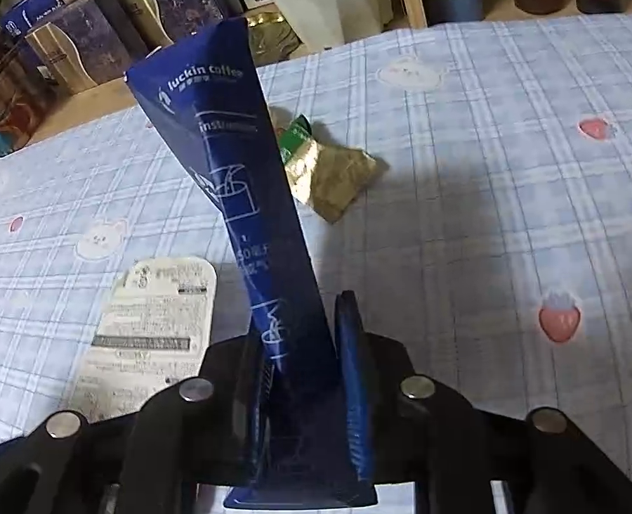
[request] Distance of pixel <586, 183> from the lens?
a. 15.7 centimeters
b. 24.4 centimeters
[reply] b
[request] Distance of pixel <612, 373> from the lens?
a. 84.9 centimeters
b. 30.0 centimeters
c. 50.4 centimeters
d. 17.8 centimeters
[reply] d
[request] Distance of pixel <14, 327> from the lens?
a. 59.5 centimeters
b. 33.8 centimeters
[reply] b
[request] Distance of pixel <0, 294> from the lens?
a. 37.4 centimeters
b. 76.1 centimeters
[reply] a
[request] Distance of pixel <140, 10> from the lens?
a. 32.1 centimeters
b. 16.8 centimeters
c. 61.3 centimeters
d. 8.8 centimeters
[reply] c
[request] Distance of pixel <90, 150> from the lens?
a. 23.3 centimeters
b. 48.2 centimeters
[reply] b
